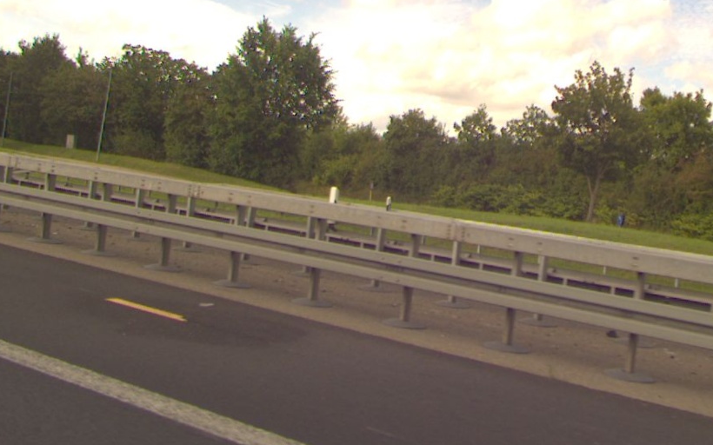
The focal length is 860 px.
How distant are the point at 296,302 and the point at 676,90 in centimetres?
5784

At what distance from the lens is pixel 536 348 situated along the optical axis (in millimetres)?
9083

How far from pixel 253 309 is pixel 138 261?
387 cm

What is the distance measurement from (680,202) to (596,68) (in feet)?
67.0

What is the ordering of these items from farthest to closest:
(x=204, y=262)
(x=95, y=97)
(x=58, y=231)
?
(x=95, y=97) → (x=58, y=231) → (x=204, y=262)

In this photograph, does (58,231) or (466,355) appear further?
(58,231)

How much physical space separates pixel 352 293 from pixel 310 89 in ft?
172

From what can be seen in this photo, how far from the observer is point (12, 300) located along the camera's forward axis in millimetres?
8528

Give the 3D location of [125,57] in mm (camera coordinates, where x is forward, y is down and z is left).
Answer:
(79295, -14178, 20215)

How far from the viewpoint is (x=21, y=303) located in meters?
8.31

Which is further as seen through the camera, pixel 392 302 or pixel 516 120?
pixel 516 120

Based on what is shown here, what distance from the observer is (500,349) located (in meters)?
8.73

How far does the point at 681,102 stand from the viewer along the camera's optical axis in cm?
5890

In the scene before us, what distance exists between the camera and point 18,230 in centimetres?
1497

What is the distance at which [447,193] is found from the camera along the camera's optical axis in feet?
243

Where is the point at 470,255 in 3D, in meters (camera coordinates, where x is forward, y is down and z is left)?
(12.21, 0.47, -1.66)

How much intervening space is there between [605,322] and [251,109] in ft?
186

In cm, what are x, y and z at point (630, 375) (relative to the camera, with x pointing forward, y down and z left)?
(790, 140, -260)

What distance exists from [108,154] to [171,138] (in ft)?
34.4

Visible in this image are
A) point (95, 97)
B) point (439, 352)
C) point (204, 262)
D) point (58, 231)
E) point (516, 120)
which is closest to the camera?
point (439, 352)

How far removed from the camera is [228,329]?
8.18 metres

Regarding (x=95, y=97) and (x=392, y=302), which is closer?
(x=392, y=302)

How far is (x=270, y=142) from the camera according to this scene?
209 ft
